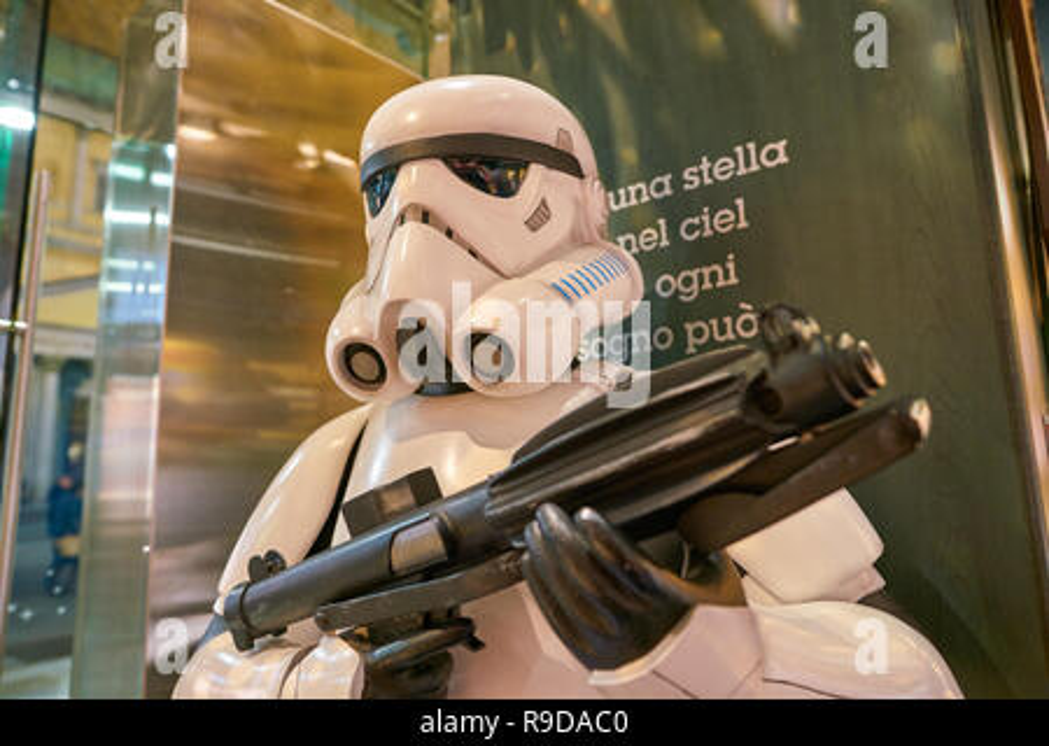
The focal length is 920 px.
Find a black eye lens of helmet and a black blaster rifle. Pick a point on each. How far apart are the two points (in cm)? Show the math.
Black eye lens of helmet: pixel (490, 173), depth ≈ 97.2 cm
Black blaster rifle: pixel (616, 467), depth ≈ 67.8 cm
Difference in the image plane ≈ 29.9 cm
Depth difference = 97.2 − 67.8 = 29.4 cm
Total distance = √(difference in the image plane² + depth difference²) = √(29.9² + 29.4²) = 41.9 cm
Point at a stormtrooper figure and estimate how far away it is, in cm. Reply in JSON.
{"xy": [497, 390], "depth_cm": 91.2}
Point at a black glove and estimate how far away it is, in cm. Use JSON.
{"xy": [602, 588], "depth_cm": 65.9}
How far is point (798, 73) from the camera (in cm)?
120.3
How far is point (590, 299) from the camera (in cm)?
95.5
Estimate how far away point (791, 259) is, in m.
1.182
